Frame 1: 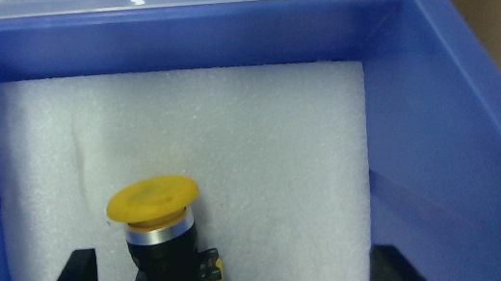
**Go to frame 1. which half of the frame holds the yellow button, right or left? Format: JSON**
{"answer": "left"}

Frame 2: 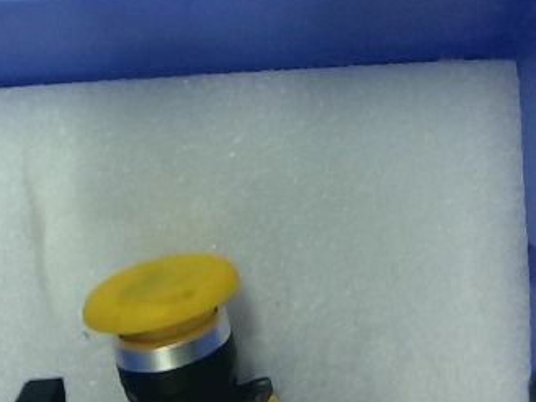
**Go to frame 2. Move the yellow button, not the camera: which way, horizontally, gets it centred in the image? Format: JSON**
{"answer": "right"}

